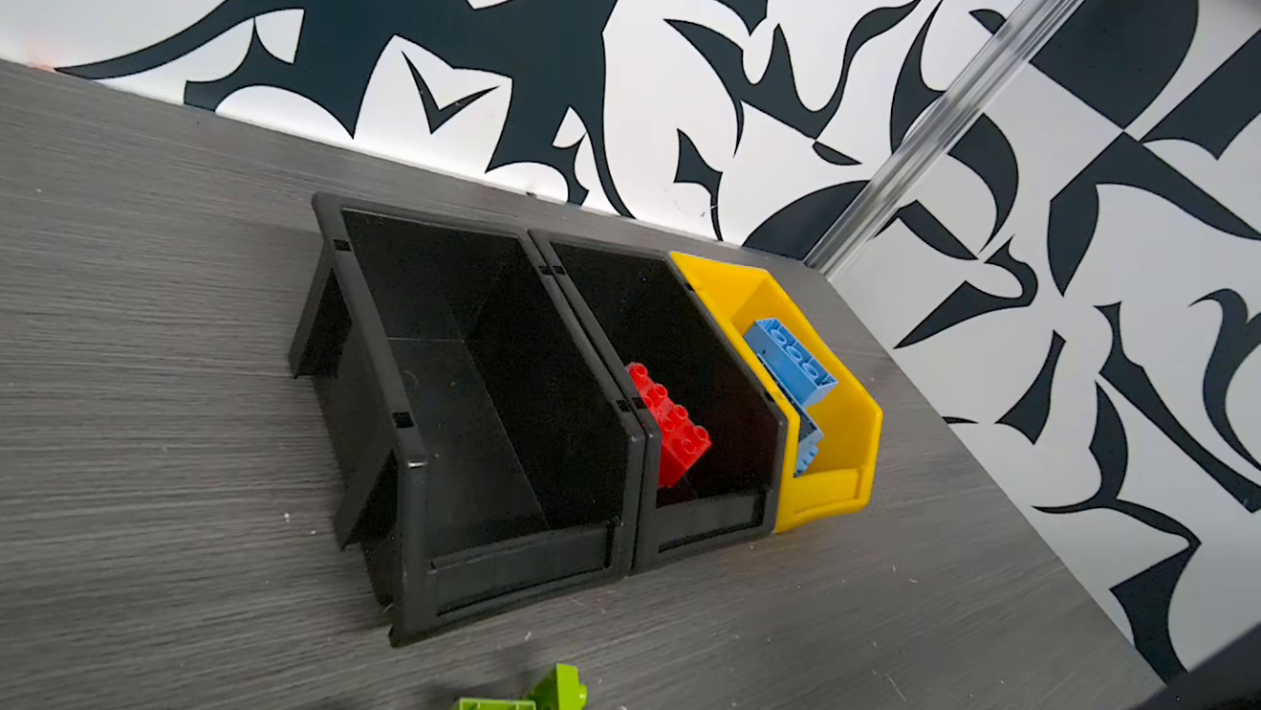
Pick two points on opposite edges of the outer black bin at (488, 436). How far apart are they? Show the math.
True size ≈ 18.3 cm
Edge pixels: (406, 211), (525, 601)
Size in the image = √((525 − 406)² + (601 − 211)²) = 408 px
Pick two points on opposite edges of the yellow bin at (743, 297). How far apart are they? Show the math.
True size ≈ 18.4 cm
Edge pixels: (750, 266), (844, 512)
Size in the image = √((844 − 750)² + (512 − 266)²) = 263 px
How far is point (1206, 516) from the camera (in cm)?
63.5
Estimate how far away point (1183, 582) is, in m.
0.65
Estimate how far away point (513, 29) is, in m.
0.53
